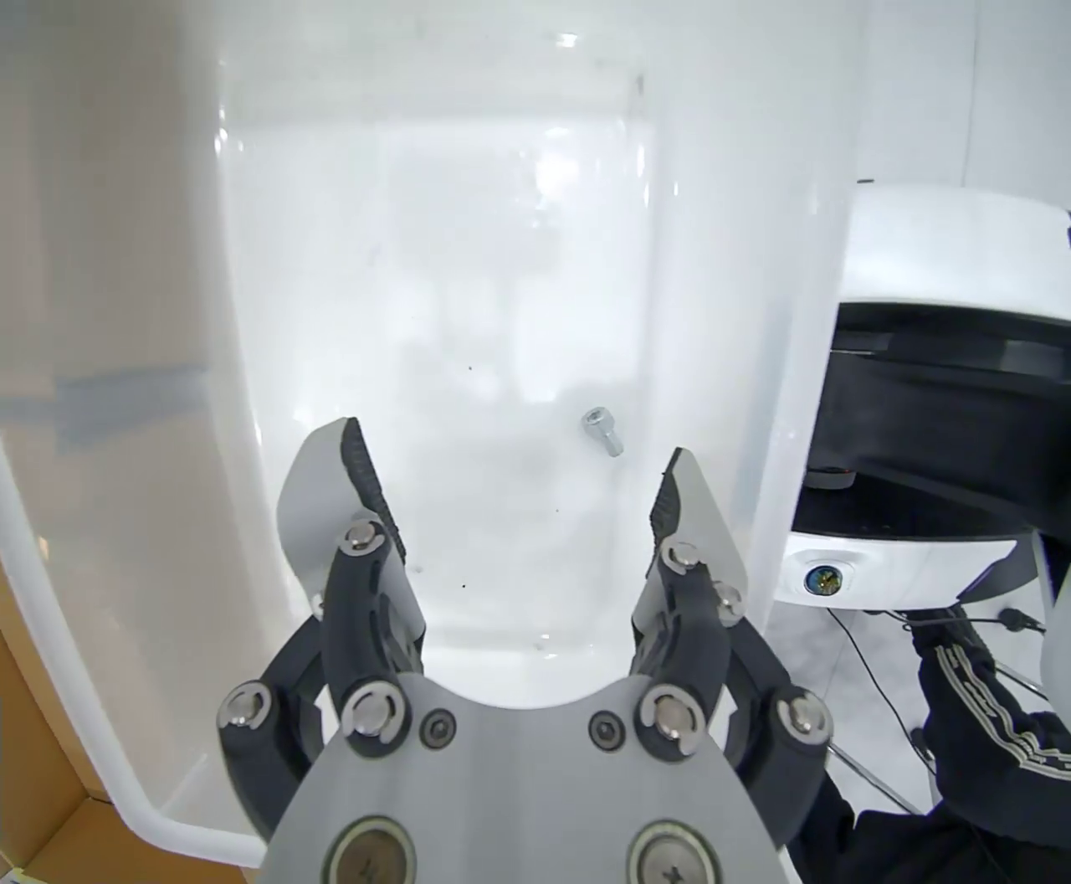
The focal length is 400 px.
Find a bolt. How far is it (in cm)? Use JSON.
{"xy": [602, 431], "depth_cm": 17.7}
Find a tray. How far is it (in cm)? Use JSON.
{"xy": [719, 251], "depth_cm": 15.5}
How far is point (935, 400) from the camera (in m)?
0.464
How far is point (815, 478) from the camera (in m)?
0.579
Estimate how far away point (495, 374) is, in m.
0.172
